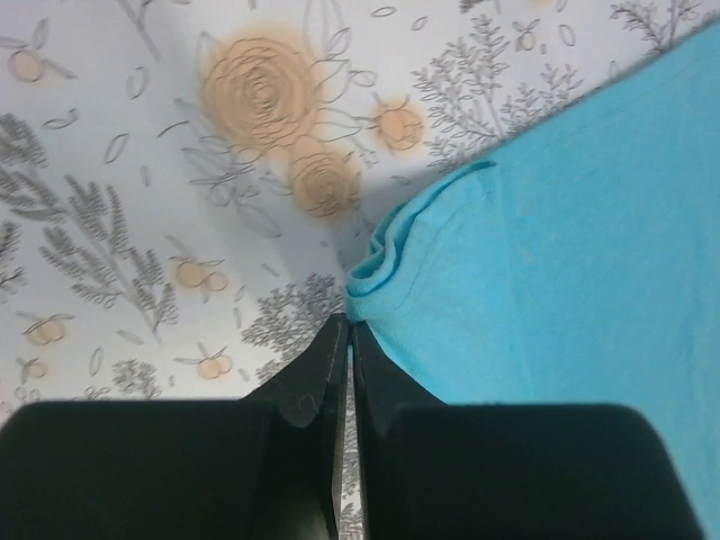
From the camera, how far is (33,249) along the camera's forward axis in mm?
166

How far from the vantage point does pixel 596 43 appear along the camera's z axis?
191 mm

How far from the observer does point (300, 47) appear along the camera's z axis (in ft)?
0.535

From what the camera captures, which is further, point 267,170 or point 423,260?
point 423,260

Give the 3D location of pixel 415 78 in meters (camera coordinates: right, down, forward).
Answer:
(0.026, -0.079, 0.177)

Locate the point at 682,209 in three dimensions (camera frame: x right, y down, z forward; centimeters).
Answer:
(17.8, -3.5, 23.4)

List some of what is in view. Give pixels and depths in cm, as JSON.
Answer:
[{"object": "teal t-shirt", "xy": [563, 248], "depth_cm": 22.5}]

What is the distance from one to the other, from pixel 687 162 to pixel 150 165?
256 millimetres

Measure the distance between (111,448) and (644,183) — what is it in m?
0.260

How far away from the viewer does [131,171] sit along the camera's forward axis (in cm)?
16.4

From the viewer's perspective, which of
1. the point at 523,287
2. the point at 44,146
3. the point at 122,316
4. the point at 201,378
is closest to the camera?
the point at 44,146

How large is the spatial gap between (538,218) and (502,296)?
0.141ft

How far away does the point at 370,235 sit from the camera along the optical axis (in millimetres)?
199

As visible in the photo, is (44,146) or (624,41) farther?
(624,41)

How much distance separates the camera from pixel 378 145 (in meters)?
0.184

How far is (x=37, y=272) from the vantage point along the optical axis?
0.557ft

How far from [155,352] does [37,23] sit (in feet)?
0.422

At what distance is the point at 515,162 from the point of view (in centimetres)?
20.2
